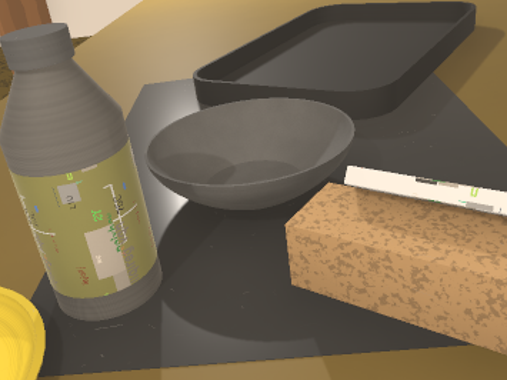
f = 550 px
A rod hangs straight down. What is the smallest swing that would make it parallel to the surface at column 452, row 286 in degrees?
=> 0
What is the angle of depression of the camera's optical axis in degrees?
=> 29
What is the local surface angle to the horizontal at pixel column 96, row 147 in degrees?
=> 90
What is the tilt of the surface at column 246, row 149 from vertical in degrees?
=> 55
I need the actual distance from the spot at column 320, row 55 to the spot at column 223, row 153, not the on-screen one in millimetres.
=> 270
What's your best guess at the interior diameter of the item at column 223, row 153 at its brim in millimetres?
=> 135
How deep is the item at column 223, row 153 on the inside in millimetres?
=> 36
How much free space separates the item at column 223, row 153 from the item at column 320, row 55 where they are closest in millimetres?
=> 58
